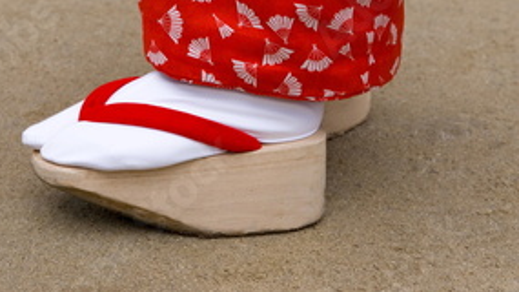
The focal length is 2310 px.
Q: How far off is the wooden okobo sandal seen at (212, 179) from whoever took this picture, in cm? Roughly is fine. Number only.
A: 180
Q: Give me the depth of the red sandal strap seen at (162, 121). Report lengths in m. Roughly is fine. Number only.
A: 1.79
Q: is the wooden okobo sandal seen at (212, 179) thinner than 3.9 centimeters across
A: no
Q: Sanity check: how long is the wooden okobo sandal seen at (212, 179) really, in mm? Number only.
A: 224
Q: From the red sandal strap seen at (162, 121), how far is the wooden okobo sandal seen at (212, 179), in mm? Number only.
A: 60
